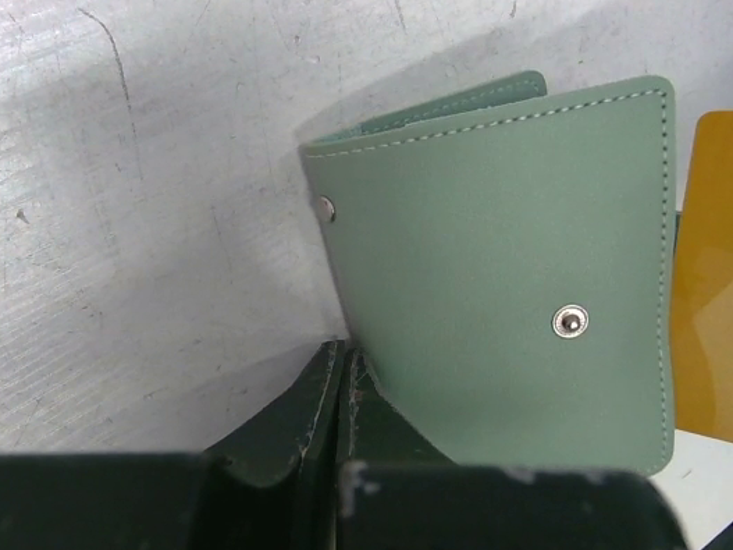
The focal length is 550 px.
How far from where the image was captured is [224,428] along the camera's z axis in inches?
5.59

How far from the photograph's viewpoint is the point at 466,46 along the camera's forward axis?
14.8cm

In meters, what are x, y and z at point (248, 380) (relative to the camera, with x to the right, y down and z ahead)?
(-0.031, 0.028, 0.142)

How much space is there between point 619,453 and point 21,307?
0.148 m

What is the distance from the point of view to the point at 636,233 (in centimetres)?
12.4

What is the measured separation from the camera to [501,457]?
5.69 inches

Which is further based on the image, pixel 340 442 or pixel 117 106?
pixel 117 106

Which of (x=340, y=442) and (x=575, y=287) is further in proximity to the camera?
(x=575, y=287)

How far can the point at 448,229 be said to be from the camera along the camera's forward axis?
0.405 feet

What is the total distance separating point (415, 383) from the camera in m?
0.141

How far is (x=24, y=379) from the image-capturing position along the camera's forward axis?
4.68 inches

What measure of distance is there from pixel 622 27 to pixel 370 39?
8.6cm

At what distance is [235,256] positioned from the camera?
0.133 meters

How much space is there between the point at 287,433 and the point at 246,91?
80 millimetres

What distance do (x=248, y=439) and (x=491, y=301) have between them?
0.068m

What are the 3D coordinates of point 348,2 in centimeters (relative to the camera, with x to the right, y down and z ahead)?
(-0.4, -6.5, 13.2)

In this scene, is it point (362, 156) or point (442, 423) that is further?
point (442, 423)
